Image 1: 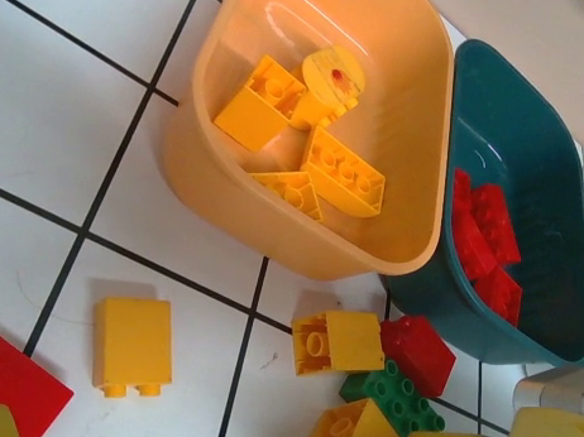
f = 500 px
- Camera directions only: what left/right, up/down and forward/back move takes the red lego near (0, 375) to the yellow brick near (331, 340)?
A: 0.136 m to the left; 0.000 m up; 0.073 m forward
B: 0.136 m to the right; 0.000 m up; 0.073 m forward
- B: 0.136 m to the right; 0.000 m up; 0.073 m forward
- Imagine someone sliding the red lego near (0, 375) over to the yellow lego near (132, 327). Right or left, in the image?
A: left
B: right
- B: right
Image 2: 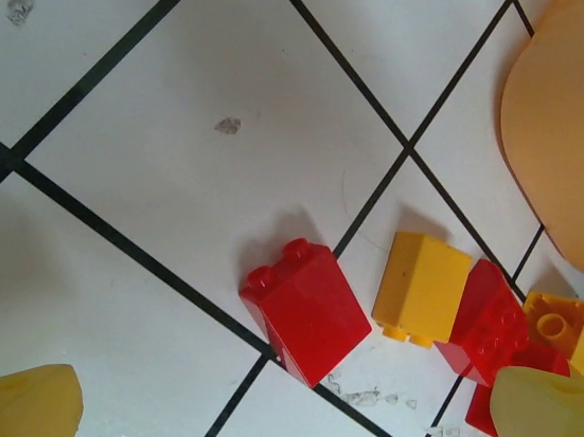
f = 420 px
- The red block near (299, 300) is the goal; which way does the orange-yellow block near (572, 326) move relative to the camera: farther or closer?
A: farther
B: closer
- B: closer
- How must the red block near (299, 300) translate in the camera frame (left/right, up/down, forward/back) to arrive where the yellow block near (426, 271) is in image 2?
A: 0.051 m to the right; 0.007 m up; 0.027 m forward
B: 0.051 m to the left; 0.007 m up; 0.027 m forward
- A: 0.051 m to the right; 0.007 m up; 0.027 m forward
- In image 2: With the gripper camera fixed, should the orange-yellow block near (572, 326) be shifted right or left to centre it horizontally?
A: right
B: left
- B: left
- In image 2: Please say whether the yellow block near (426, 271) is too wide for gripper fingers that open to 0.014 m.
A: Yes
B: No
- A: Yes
